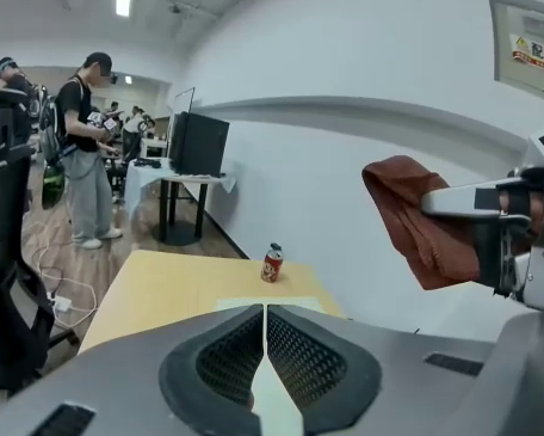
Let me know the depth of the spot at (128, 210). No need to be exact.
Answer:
1.3 m
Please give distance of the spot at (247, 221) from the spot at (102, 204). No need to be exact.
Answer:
1.3 m
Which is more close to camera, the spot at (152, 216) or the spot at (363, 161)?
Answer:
the spot at (363, 161)
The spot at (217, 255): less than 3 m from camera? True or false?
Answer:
true
